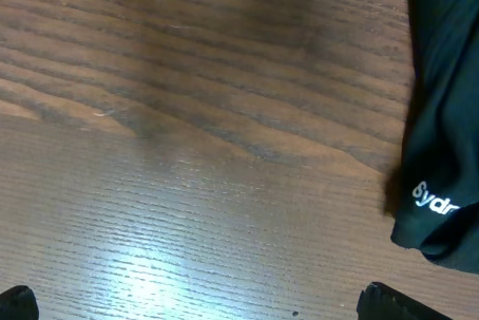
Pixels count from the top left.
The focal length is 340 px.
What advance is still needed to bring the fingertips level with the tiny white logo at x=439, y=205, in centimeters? Approximately 8.5 cm.
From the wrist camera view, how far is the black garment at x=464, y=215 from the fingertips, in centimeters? About 17.4 cm.
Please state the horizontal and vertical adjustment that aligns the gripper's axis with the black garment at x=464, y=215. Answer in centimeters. The gripper should go 14.7 cm to the right and 2.7 cm down.
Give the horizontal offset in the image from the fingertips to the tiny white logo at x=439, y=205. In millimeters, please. Probably 128 mm to the right.
